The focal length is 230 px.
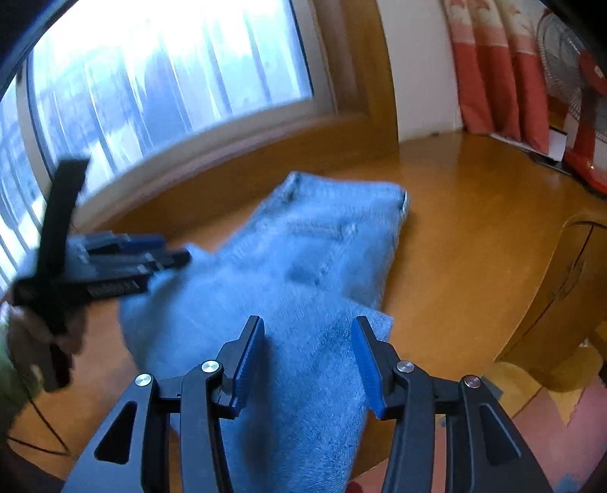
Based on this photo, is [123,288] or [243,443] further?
[123,288]

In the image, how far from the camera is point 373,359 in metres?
0.081

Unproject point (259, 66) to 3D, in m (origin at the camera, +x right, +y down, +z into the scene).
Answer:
(-0.091, -0.394, 0.351)

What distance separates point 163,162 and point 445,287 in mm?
479

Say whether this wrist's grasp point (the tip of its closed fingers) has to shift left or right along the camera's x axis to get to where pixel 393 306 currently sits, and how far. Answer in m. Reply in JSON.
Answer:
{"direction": "right", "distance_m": 0.070}

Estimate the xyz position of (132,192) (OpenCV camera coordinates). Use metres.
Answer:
(-0.321, -0.124, 0.336)

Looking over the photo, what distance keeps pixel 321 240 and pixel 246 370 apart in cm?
14.1

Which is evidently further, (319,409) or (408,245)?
(408,245)

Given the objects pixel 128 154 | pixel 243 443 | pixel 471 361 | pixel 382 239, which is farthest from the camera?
pixel 128 154

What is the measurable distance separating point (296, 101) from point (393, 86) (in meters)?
0.218

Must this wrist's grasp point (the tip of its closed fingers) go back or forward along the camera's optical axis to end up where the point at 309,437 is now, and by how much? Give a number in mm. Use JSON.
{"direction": "back", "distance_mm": 42}

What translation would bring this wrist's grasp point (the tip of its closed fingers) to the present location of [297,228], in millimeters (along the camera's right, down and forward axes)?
(-8, -65, 95)

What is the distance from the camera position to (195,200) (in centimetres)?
34.4

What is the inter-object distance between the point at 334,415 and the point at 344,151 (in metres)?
0.419

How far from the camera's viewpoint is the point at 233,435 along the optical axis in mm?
91

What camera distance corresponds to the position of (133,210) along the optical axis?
11.76 inches

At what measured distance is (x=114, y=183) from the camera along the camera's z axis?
12.88 inches

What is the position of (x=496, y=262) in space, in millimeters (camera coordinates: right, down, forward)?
(191, 5, 174)

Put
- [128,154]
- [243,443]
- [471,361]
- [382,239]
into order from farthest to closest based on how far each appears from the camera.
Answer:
[128,154] → [382,239] → [471,361] → [243,443]

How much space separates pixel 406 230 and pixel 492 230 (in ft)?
0.367

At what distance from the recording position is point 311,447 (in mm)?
83

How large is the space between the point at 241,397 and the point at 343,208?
199 mm

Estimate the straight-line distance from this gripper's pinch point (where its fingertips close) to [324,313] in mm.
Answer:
13

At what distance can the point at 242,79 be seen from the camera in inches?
13.98

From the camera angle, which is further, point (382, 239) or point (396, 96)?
point (396, 96)

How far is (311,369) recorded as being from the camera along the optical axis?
0.113 metres

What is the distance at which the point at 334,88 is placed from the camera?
1.246 ft
